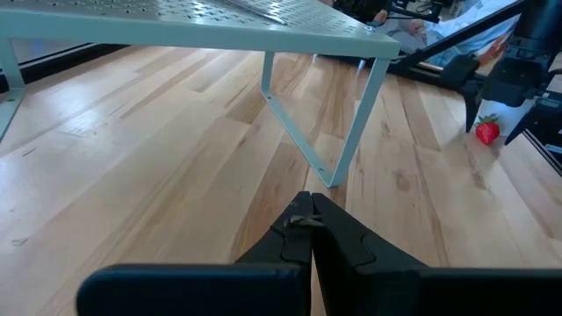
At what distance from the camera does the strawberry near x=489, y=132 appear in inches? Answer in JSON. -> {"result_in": 17.7}
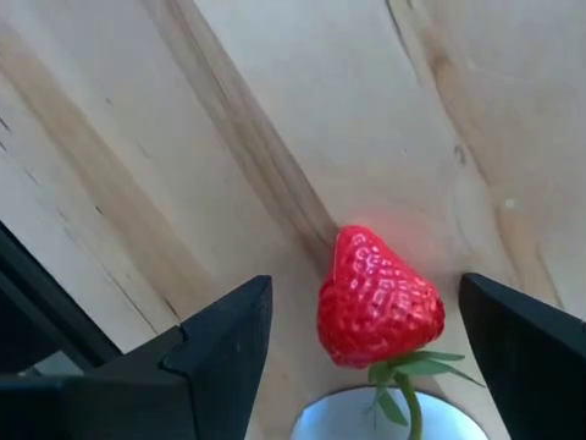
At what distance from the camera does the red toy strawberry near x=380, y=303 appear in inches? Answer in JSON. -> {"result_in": 3.4}
